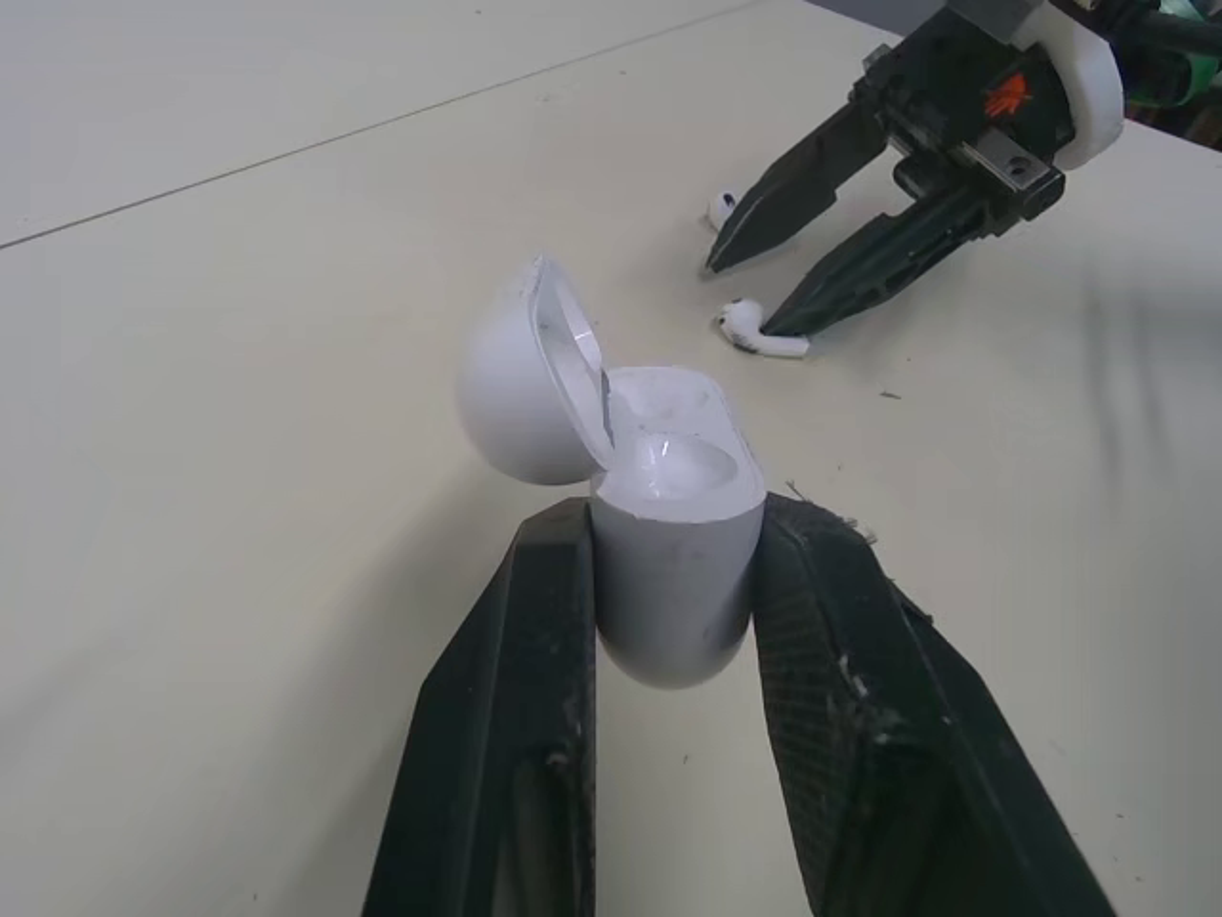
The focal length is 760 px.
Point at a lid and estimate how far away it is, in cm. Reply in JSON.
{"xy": [531, 381], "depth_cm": 8.2}
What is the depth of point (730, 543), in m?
0.08
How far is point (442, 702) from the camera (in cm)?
6.4
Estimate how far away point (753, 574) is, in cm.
8.6
